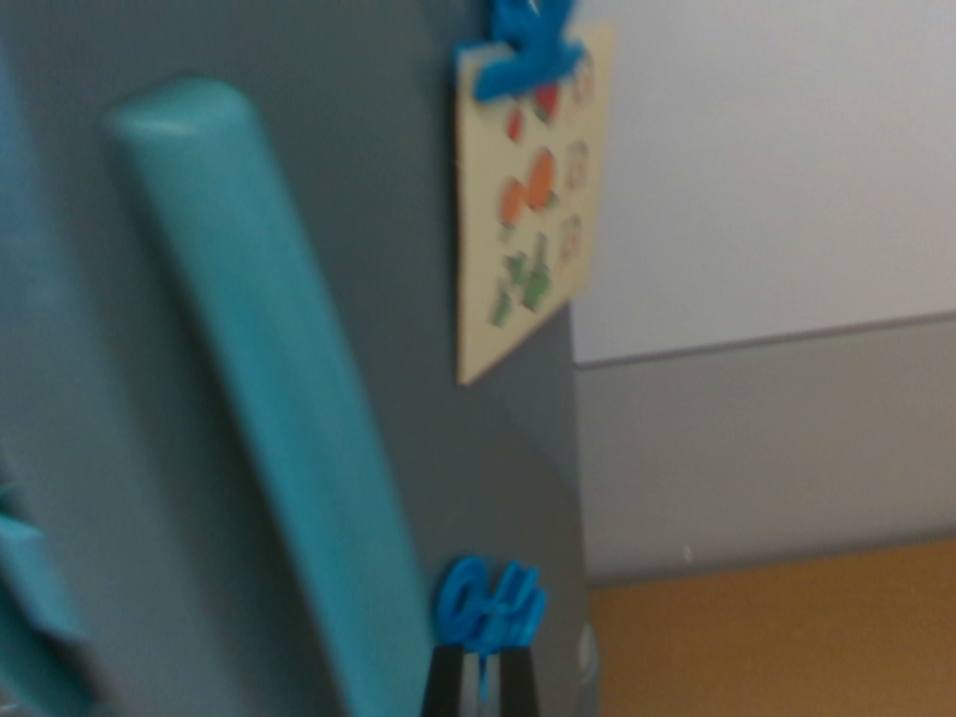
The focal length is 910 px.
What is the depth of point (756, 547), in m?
0.518
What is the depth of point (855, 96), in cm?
39.1
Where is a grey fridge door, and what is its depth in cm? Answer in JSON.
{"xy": [404, 193], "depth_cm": 18.6}
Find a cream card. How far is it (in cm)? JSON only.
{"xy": [525, 224], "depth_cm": 22.6}
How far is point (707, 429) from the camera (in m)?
0.476
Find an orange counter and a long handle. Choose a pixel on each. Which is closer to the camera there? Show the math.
Orange counter: at (793, 635), depth ~ 48.9 cm
Long handle: at (284, 435), depth ~ 14.5 cm
Comparison: 14.5 < 48.9
Answer: long handle
